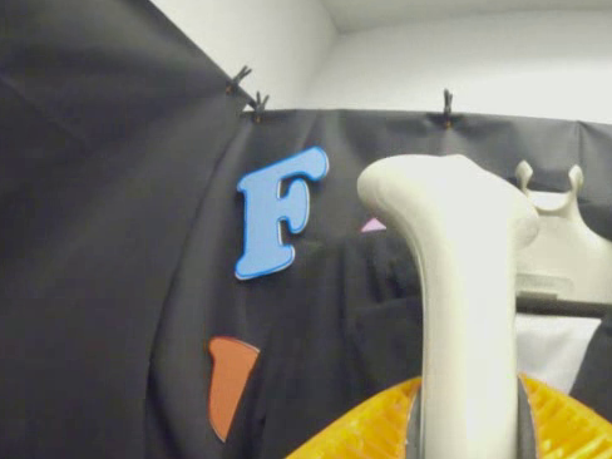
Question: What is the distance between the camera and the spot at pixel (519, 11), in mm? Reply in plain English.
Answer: I'd say 1631 millimetres.

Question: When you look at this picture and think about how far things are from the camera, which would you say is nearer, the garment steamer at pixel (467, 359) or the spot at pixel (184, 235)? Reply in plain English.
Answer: Going with the garment steamer at pixel (467, 359).

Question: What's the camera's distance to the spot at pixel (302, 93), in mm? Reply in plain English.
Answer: Roughly 1989 millimetres from the viewpoint.

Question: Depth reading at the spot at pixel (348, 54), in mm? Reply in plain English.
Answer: I'd say 2057 millimetres.

